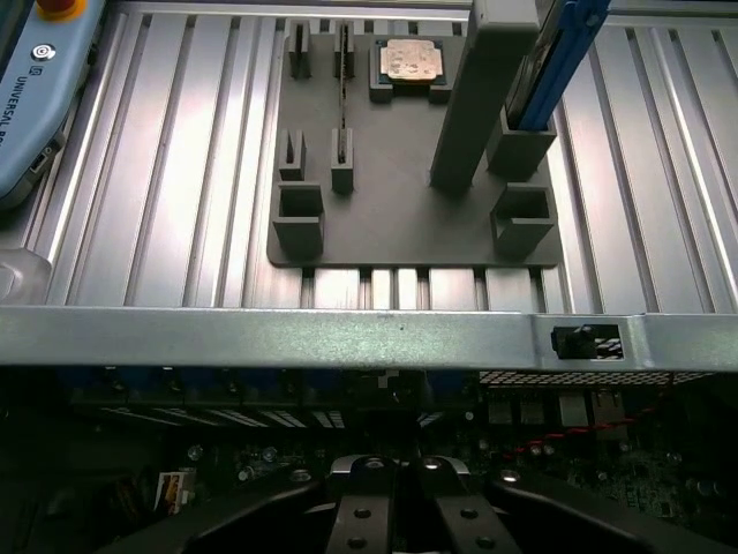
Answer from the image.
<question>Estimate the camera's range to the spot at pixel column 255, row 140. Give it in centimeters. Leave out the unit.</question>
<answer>35.5</answer>
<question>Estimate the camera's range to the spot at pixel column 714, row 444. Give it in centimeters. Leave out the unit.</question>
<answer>25.6</answer>
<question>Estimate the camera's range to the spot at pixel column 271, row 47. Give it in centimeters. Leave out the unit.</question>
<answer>39.5</answer>
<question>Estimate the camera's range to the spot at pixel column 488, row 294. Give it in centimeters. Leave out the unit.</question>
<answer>30.9</answer>
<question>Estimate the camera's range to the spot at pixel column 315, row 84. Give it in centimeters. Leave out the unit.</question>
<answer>37.0</answer>
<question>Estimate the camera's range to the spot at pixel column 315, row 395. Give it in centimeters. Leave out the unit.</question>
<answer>15.7</answer>
